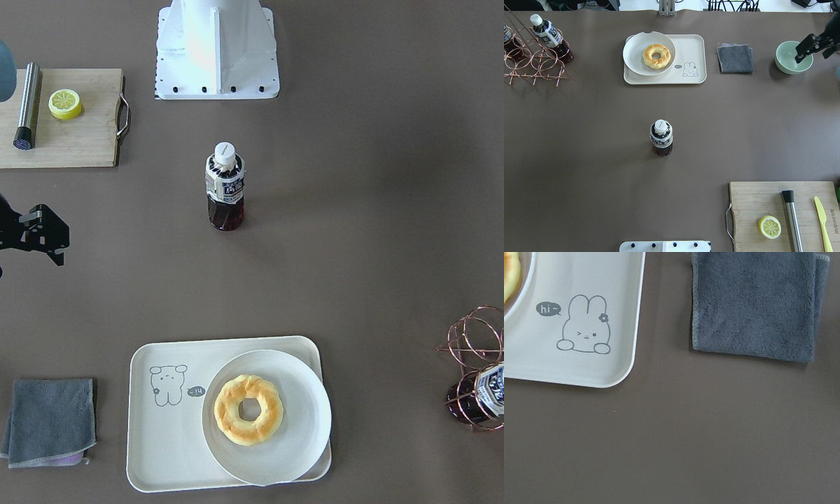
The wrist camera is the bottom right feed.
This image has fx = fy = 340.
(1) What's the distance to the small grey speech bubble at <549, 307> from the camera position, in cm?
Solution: 37.8 centimeters
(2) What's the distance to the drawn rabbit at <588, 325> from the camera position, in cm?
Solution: 37.2 centimeters
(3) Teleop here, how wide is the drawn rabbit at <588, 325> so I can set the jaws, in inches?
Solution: 2.0 inches
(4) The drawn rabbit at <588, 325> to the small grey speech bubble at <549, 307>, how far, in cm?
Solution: 4.8 centimeters
